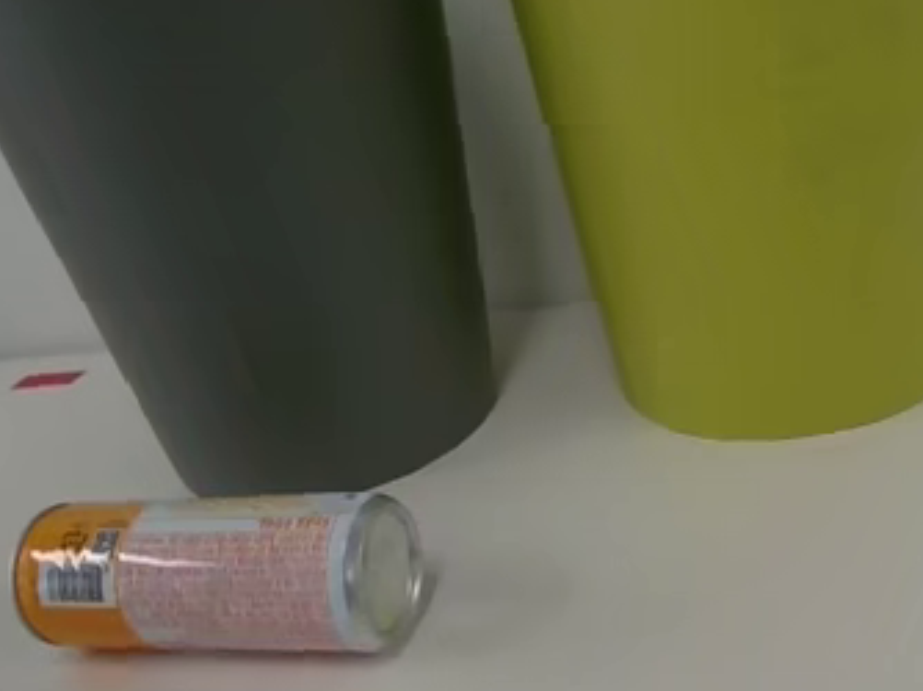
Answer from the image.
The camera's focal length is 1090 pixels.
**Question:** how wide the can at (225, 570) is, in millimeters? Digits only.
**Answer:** 51

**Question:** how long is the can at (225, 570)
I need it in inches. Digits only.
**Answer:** 5.6

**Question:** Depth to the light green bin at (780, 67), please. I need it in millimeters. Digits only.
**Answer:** 361

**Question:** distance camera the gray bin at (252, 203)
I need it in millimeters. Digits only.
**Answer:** 394

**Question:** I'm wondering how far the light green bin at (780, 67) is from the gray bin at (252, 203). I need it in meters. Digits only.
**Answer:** 0.194

